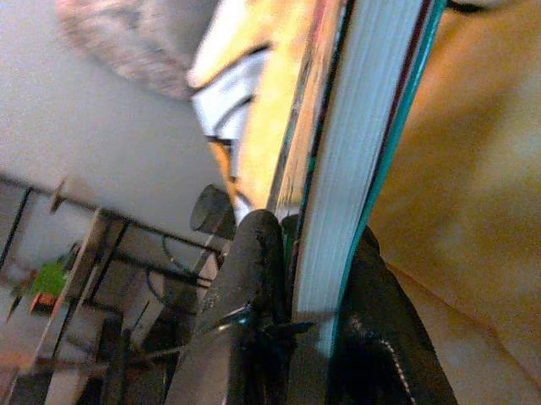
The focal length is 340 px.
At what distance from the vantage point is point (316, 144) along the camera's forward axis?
5.6cm

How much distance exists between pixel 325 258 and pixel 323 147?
0.019m

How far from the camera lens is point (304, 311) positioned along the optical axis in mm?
61

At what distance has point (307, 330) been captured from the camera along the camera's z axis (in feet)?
0.198

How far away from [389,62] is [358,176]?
19mm

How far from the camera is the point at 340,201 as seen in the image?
0.056m

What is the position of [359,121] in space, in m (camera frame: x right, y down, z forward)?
(0.014, -0.013, 0.055)

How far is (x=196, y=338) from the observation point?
6.1 cm

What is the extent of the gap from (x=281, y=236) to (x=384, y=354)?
3.4 cm

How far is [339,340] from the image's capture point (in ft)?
0.201

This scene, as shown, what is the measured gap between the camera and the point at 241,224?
8.8 cm

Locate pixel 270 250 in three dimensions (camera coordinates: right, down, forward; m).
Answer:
(0.000, 0.010, 0.072)

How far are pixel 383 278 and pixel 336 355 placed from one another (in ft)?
0.056

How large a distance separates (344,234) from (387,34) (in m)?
0.032

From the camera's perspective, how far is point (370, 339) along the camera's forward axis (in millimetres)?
56

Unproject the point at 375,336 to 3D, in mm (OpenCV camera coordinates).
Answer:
(17, 22, 56)

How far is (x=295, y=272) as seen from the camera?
2.39 inches
